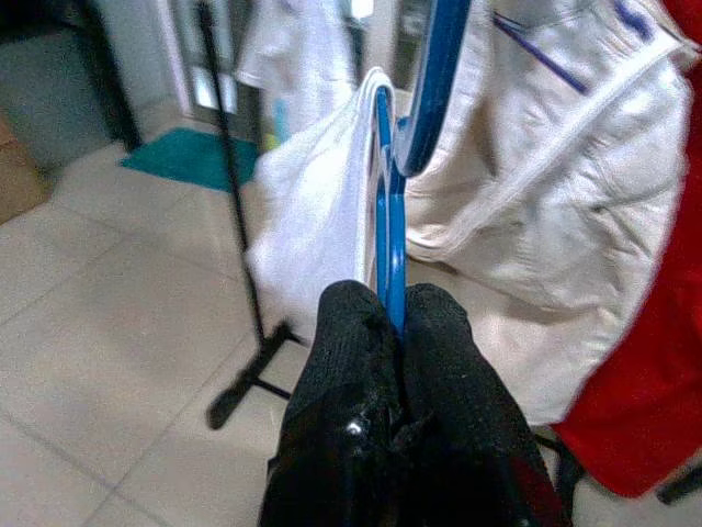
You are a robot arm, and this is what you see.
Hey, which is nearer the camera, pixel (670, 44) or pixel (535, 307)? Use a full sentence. In the depth comparison of pixel (670, 44) and pixel (535, 307), the closer one is pixel (670, 44).
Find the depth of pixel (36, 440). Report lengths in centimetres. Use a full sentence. The range from the camera to pixel (36, 440) is 87.8 cm.
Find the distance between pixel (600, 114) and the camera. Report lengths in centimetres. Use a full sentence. Along the camera's viewing axis, pixel (600, 114) is 32.2 cm out.
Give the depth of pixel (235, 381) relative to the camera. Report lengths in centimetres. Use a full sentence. In camera coordinates, pixel (235, 381) has a depth of 96.2 cm.
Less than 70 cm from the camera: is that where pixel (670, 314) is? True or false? true
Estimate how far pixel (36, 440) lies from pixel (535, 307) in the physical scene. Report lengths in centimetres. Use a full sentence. The 3D distance between pixel (535, 307) and pixel (36, 440) comes to 96.4 cm.
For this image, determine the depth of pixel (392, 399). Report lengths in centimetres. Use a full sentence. The distance from the camera to pixel (392, 399) comes out to 6.5 cm.
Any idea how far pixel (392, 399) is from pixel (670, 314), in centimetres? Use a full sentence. A straight line from pixel (392, 399) to pixel (670, 314) would be 45.5 cm long.
